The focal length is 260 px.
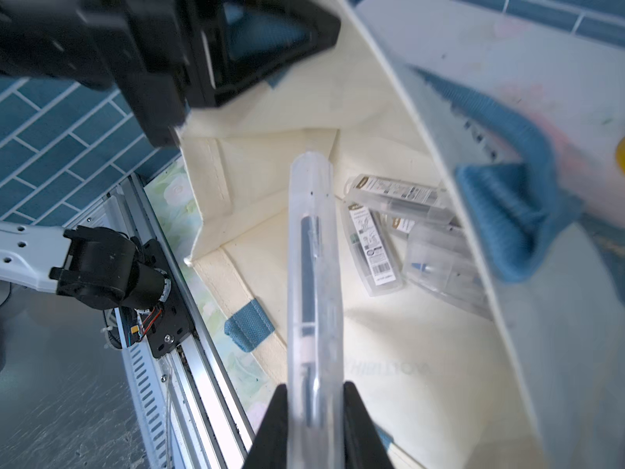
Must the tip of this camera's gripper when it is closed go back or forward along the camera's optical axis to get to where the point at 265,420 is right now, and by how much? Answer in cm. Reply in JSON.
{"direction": "back", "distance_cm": 2.0}

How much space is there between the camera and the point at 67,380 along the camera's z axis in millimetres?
410

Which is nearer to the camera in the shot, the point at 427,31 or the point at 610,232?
the point at 610,232

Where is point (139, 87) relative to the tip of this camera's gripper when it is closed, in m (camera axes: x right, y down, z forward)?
(-0.076, -0.114, 0.024)

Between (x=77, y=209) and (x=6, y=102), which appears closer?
(x=6, y=102)

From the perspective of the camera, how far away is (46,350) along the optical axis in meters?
0.445

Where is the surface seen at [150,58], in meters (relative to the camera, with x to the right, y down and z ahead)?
(-0.069, -0.070, 0.113)

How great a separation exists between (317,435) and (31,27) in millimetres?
183

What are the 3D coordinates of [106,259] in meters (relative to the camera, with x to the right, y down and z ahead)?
(-0.249, 0.028, 0.312)

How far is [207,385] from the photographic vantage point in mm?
354

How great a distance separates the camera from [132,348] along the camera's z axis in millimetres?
403

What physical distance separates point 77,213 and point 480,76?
0.828 meters

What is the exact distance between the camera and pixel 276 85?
0.165m

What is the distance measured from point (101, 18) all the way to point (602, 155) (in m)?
0.520

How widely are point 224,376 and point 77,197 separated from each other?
1.609 ft

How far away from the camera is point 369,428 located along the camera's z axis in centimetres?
7.0

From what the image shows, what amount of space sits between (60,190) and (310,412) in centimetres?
68.6

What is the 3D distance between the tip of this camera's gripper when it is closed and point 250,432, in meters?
0.293

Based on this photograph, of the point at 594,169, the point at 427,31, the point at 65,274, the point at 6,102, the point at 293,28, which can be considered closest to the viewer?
the point at 293,28

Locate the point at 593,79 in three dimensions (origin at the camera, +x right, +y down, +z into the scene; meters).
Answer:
(0.414, -0.213, 0.401)

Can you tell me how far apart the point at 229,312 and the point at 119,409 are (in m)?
0.279

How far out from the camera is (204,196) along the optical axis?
0.206m

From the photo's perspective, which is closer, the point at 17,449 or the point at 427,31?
the point at 17,449

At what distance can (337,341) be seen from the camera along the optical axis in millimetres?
85

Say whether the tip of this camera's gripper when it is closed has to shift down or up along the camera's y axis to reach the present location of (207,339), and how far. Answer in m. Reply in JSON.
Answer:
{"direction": "down", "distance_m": 0.091}

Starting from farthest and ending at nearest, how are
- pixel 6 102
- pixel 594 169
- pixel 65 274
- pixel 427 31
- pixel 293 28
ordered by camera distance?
pixel 427 31 → pixel 6 102 → pixel 594 169 → pixel 65 274 → pixel 293 28

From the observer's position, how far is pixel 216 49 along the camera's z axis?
12.3 cm
